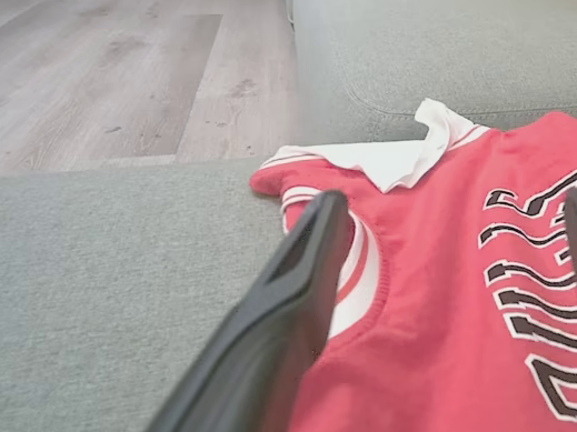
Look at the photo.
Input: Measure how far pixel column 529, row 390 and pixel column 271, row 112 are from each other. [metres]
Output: 1.24
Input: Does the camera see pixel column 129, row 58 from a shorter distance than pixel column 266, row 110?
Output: nope
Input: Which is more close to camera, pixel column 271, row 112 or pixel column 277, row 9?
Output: pixel column 271, row 112
